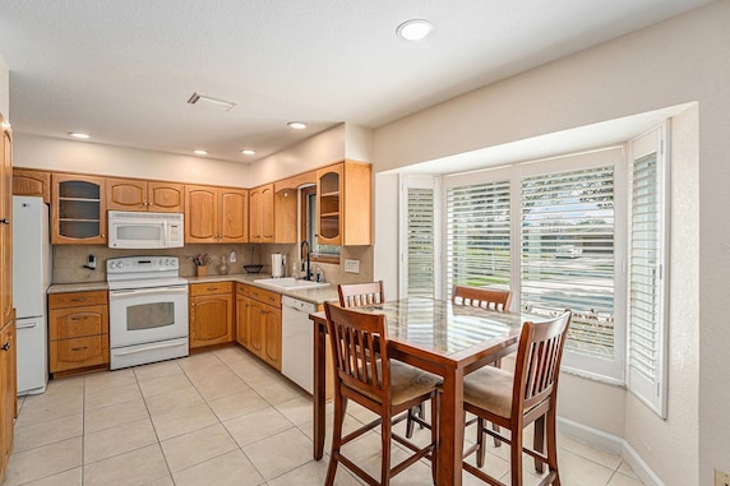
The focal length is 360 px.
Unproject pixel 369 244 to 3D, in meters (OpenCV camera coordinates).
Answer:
(0.04, 0.02, 3.37)

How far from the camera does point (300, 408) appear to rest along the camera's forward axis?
2.86 m

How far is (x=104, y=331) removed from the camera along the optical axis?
11.7ft

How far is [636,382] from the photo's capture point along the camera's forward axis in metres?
2.16

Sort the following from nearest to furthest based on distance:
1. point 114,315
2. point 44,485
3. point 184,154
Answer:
point 44,485 → point 114,315 → point 184,154

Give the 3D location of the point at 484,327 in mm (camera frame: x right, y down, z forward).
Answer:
(647, 460, 1955)

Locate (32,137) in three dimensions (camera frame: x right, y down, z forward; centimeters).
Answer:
(-336, -107, 357)

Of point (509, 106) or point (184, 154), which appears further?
point (184, 154)

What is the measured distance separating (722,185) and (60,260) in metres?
5.43

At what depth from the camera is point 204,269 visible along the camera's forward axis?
461cm

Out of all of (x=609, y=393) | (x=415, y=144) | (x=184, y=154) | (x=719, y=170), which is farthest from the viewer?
(x=184, y=154)

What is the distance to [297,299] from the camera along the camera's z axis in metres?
3.12

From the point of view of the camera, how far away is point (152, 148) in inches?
163

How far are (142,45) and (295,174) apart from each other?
2.03m

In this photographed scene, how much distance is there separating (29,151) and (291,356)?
336 centimetres

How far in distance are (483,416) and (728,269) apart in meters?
1.22

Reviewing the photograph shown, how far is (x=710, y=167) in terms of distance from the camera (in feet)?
5.32

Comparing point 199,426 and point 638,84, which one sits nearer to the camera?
point 638,84

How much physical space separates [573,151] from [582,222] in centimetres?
50

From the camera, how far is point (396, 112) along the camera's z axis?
3.01m

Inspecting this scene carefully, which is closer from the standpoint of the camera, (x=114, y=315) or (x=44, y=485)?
(x=44, y=485)

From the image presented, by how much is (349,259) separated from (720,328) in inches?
106

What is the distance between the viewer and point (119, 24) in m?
1.78
